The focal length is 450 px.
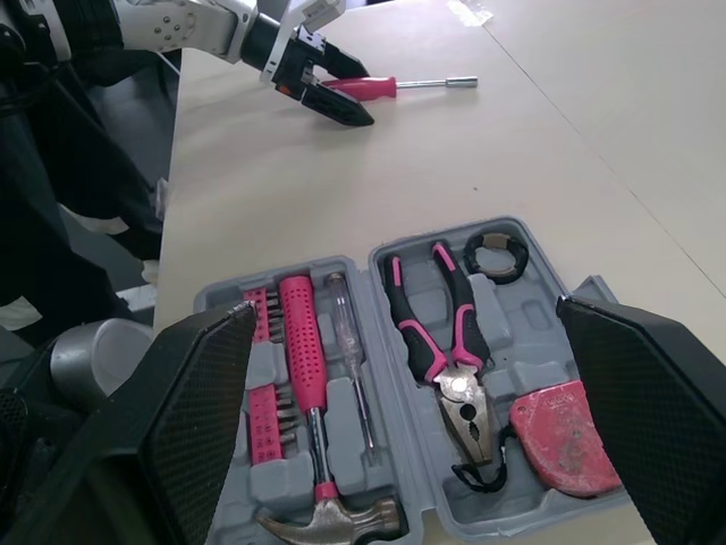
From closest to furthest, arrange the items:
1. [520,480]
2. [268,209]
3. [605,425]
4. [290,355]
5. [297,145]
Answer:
[605,425] → [520,480] → [290,355] → [268,209] → [297,145]

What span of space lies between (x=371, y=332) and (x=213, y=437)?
0.210 meters

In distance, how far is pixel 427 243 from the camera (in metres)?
0.325

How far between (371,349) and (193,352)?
0.684ft

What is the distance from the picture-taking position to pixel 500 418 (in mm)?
248

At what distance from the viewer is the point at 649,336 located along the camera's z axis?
0.231ft

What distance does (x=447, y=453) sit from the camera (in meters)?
0.233

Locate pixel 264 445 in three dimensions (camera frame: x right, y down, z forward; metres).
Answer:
(-0.056, 0.096, 0.246)

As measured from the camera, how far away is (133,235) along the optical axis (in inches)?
42.39

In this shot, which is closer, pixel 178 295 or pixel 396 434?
pixel 396 434

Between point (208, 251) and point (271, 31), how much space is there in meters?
0.223

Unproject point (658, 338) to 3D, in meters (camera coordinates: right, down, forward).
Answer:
(0.047, 0.011, 0.069)

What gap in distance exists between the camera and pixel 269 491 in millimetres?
230

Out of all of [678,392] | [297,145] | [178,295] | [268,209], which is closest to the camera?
[678,392]

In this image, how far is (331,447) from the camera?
24.1 centimetres

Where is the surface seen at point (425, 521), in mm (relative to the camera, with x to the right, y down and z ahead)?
(31, 126, 221)

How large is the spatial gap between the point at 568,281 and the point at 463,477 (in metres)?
0.157

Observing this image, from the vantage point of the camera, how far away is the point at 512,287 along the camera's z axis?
0.301 m

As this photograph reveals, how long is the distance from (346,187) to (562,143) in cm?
19.9

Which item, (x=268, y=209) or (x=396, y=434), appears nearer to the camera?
(x=396, y=434)

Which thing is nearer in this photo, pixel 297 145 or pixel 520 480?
pixel 520 480

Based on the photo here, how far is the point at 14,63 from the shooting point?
34.0cm

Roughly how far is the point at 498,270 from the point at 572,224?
82 millimetres
